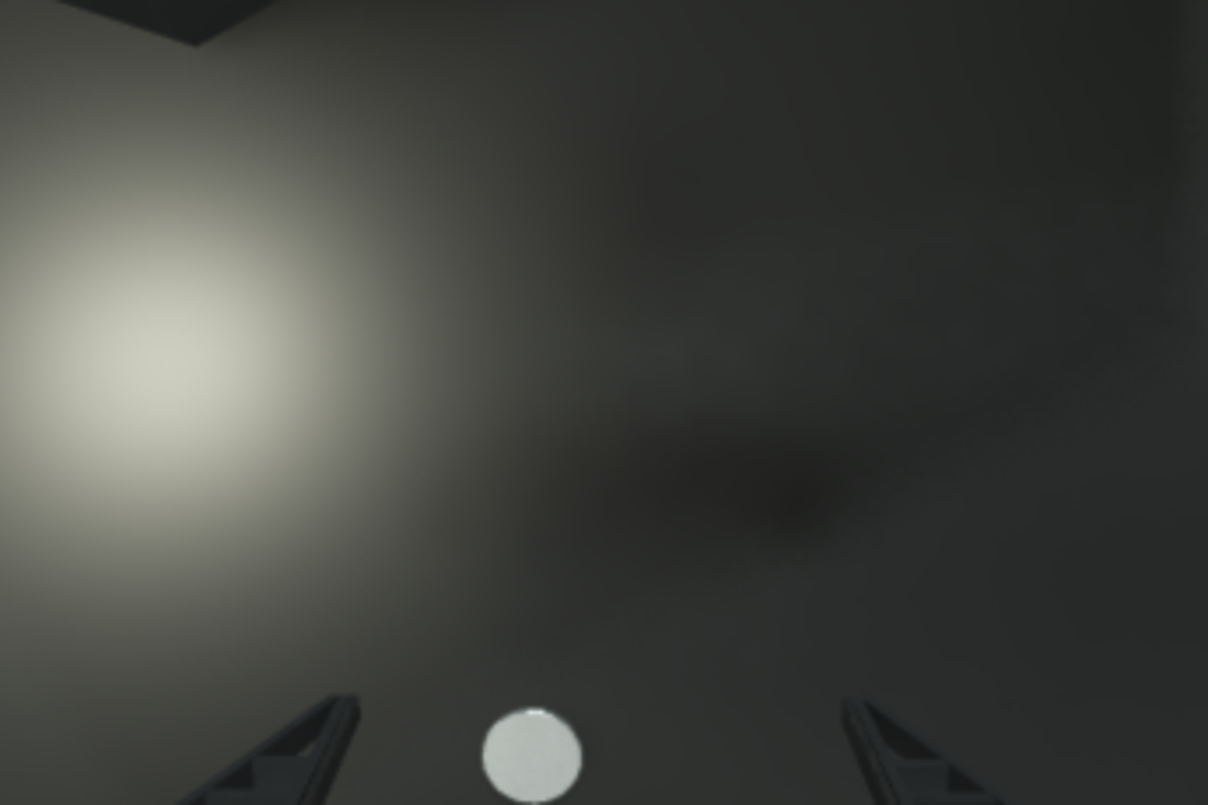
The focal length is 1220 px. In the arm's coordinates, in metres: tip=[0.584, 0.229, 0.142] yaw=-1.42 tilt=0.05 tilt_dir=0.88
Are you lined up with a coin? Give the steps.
Coin: at (533, 754)
Where the gripper would land: (609, 608)
Gap right in the image ≈ -0.014 m
Gap up in the image ≈ -0.028 m
Image right, in the arm's axes = (cos(yaw), sin(yaw)) = (cos(-1.42), sin(-1.42)) = (0.150, -0.989)
Image up, in the arm's axes = (-sin(yaw), cos(yaw)) = (0.989, 0.150)
Move = gap right × image right + gap up × image up = -0.014 × (0.150, -0.989) + (-0.028) × (0.989, 0.150) = (-0.030, 0.010) m
Goal = tip + move = (0.584, 0.229) + (-0.030, 0.010) = (0.554, 0.239) m
Distance to move = √((-0.030)² + 0.010²) = 0.032 m
Lined up (within 0.02 m)? 0.032 ≥ 0.02, so no
